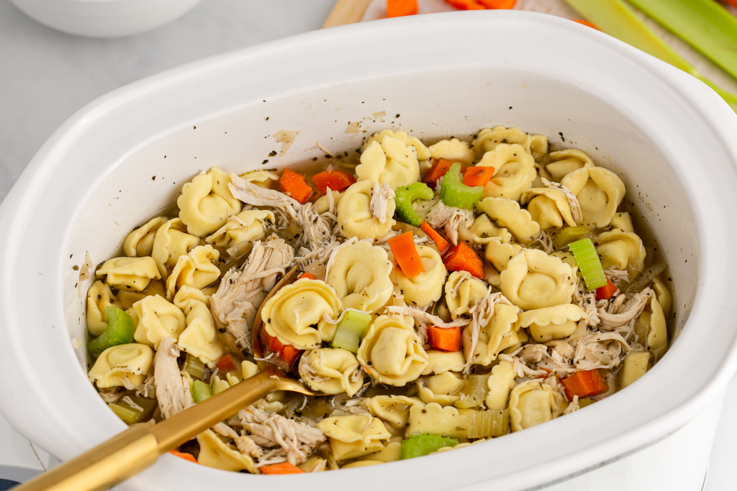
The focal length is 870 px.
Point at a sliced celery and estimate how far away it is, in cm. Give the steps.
Position in the image: (588, 262)
Opposite edges: (578, 240), (598, 287)
Size in pixels = √((598 − 578)² + (287 − 240)²) = 51 px
Physical size ≈ 2.0 cm
Distance from the camera = focal length × physical size ÷ size in pixels = 870 × 2.0 ÷ 51 = 34.1 cm
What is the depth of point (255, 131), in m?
0.356
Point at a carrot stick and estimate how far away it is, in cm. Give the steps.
Position in the image: (584, 384)
Opposite edges: (563, 386), (605, 383)
Size in pixels = √((605 − 563)² + (386 − 383)²) = 42 px
Physical size ≈ 1.6 cm
Distance from the camera = focal length × physical size ÷ size in pixels = 870 × 1.6 ÷ 42 = 33.1 cm
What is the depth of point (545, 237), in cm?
36.3
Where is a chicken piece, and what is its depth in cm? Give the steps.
Position in the image: (170, 380)
Opposite edges: (163, 338), (175, 413)
Size in pixels = √((175 − 163)² + (413 − 338)²) = 76 px
Physical size ≈ 2.8 cm
Distance from the camera = focal length × physical size ÷ size in pixels = 870 × 2.8 ÷ 76 = 32.1 cm
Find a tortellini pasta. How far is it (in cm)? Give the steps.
Position in the image: (198, 327)
Opposite edges: (185, 285), (210, 367)
Size in pixels = √((210 − 185)² + (367 − 285)²) = 86 px
Physical size ≈ 3.3 cm
Distance from the camera = focal length × physical size ÷ size in pixels = 870 × 3.3 ÷ 86 = 33.4 cm
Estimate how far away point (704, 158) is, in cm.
32.0
